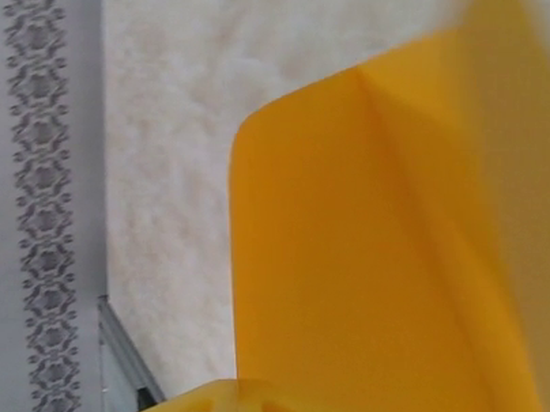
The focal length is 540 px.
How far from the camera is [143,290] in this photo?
550 millimetres

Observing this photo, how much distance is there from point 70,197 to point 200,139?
0.363 meters

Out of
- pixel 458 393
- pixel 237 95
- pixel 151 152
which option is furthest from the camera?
pixel 151 152

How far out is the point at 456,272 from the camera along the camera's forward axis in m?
0.149

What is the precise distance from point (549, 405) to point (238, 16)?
0.869ft

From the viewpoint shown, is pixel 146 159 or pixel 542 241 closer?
pixel 542 241

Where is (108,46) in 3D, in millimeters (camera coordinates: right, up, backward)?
(-187, 179, -588)

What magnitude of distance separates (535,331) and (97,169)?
62.2cm

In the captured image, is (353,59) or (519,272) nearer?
(519,272)

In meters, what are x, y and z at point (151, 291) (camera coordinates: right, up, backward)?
(-0.123, -0.085, -0.527)

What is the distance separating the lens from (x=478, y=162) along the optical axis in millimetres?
157

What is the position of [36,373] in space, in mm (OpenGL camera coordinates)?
(-335, -235, -727)

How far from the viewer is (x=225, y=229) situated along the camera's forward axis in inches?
14.57

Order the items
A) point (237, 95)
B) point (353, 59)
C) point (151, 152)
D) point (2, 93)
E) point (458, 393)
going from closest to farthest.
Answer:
1. point (458, 393)
2. point (353, 59)
3. point (237, 95)
4. point (151, 152)
5. point (2, 93)

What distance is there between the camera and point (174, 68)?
1.391 ft

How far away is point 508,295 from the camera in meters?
0.151

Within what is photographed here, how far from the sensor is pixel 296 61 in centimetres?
28.1

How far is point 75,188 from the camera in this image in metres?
0.684

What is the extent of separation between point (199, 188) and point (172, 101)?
3.31 inches

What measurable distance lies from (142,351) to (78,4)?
418mm

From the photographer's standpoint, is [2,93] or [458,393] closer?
[458,393]

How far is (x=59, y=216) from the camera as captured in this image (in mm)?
686

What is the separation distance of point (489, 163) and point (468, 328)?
4.7cm
